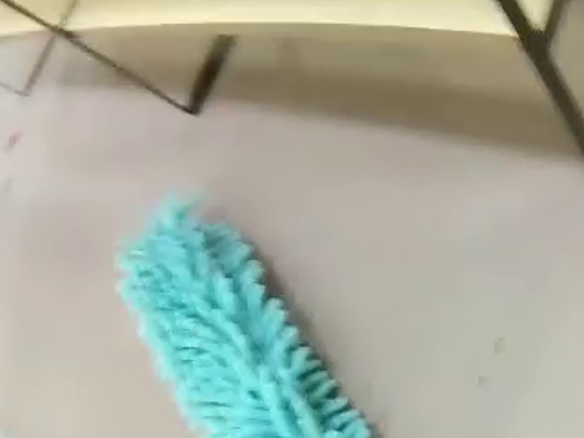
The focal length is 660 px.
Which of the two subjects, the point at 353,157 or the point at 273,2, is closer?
the point at 273,2

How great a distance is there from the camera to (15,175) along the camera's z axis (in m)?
0.833

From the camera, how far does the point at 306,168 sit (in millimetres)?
510

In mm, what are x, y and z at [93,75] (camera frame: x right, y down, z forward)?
(-246, -180, 780)

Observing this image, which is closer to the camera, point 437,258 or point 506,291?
point 506,291

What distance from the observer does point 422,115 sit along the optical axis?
18.01 inches

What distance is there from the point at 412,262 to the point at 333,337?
0.075 m

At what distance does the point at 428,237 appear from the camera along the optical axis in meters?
0.424

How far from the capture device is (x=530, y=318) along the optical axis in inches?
14.24

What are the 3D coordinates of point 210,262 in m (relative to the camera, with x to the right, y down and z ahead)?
(-0.061, 0.032, 0.487)

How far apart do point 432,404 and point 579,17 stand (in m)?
0.276

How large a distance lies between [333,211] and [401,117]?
0.276 ft

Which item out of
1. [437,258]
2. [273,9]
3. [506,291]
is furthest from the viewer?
[437,258]

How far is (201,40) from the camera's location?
2.153 ft

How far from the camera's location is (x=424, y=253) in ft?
1.381

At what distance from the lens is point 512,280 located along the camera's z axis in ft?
1.237

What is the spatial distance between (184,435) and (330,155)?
248 millimetres

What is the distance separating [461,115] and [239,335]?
21.3cm

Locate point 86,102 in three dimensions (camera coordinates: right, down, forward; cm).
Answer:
(-24.9, -14.3, 76.6)

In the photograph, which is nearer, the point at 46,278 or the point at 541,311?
the point at 541,311

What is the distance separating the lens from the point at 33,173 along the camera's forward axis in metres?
0.798

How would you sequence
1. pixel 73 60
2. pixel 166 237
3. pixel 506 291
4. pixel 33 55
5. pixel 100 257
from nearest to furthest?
pixel 506 291 → pixel 166 237 → pixel 100 257 → pixel 73 60 → pixel 33 55

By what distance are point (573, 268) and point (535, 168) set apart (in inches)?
2.79
